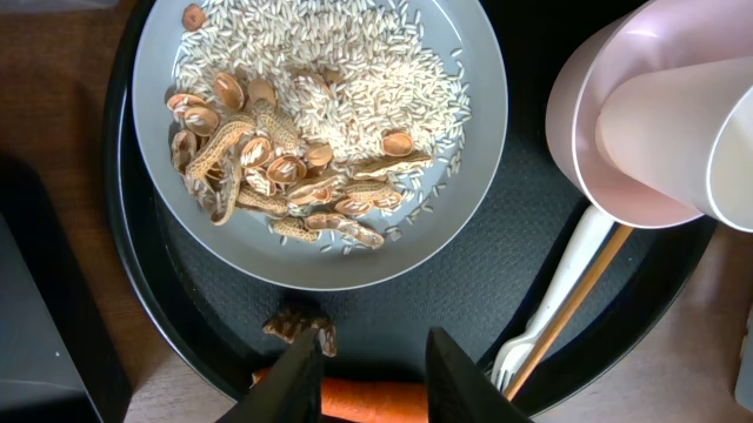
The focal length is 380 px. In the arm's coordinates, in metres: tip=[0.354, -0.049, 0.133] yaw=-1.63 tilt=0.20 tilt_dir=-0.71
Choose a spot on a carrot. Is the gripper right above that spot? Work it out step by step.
Carrot: at (357, 401)
Where the gripper would land: (347, 205)
Error right in the image ≈ 0.004 m
Error up in the image ≈ -0.134 m
Image right, in the arm's axes = (cos(yaw), sin(yaw)) = (cos(-1.63), sin(-1.63)) = (-0.059, -0.998)
Image up, in the arm's axes = (-sin(yaw), cos(yaw)) = (0.998, -0.059)
Move = error right × image right + error up × image up = 0.004 × (-0.059, -0.998) + (-0.134) × (0.998, -0.059) = (-0.134, 0.004) m
Goal = tip + move = (0.354, -0.049) + (-0.134, 0.004) = (0.220, -0.045) m
Distance to move = √((-0.134)² + 0.004²) = 0.134 m
Lined up (within 0.02 m)? 0.134 ≥ 0.02, so no
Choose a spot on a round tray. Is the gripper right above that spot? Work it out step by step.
Round tray: at (474, 289)
Where the gripper would land: (347, 205)
Error right in the image ≈ 0.087 m
Error up in the image ≈ -0.066 m
Image right, in the arm's axes = (cos(yaw), sin(yaw)) = (cos(-1.63), sin(-1.63)) = (-0.059, -0.998)
Image up, in the arm's axes = (-sin(yaw), cos(yaw)) = (0.998, -0.059)
Move = error right × image right + error up × image up = 0.087 × (-0.059, -0.998) + (-0.066) × (0.998, -0.059) = (-0.071, -0.083) m
Goal = tip + move = (0.354, -0.049) + (-0.071, -0.083) = (0.283, -0.132) m
Distance to move = √((-0.071)² + (-0.083)²) = 0.109 m
Lined up (within 0.02 m)? 0.109 ≥ 0.02, so no
